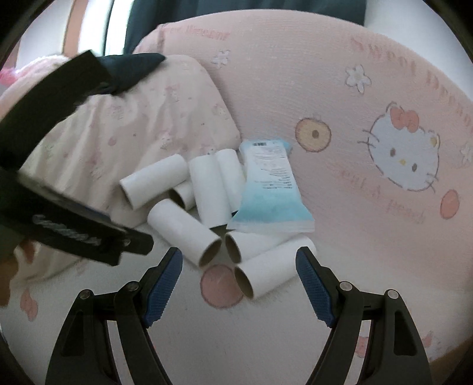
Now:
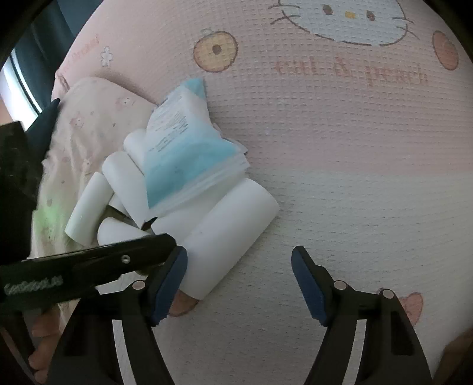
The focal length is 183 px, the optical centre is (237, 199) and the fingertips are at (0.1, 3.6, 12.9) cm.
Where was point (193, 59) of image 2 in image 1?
[295, 127]
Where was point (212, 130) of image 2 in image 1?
[301, 197]
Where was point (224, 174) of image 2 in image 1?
[302, 229]
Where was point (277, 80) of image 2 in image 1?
[337, 181]
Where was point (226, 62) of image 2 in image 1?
[315, 148]
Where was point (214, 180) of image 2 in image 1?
[295, 229]
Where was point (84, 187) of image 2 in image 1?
[158, 157]
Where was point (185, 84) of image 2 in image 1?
[282, 143]
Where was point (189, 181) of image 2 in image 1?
[278, 221]
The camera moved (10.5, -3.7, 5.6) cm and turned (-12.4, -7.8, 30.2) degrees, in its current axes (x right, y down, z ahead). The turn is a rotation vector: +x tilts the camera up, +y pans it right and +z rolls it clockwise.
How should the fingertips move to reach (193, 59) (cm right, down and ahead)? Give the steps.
In image 1: (295, 127)
Lens distortion: too large to triangulate
Depth ≈ 19.0 cm
Right of the camera ≈ -6.0 cm
Down from the camera ≈ -19.2 cm
From the fingertips = (right, down, depth) - fingertips = (-6.0, -19.2, 19.0) - (0.1, 3.6, 12.9) = (-6.1, -22.8, 6.1) cm
Between the fingers? no
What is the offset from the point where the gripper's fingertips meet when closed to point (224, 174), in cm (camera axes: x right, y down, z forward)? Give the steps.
In image 1: (302, 229)
Lens distortion: small
Without the rotation = (302, 229) rotated by (12.4, 7.8, -30.2) degrees = (328, 145)
Parallax in x = 328 - 224 = 104 px
Pixels from centre = 328 - 237 = 91 px
Depth = (focal length × move right - pixels from centre × move ahead) / parallax = (183 × 10.5 - 91 × 5.6) / 104 = (1921.5 - 509.6) / 104 = 1411.9 / 104 = 13.6 cm
Right of the camera = (x - centre x) × depth / focal length = (224 - 237) × 13.6 / 183 = -1.0 cm
Down from the camera = (y - centre y) × depth / focal length = (174 - 199) × 13.6 / 183 = -1.9 cm
From the fingertips = (right, down, depth) - fingertips = (-1.0, -1.9, 13.6) - (0.1, 3.6, 12.9) = (-1.1, -5.5, 0.7) cm
Between the fingers? no
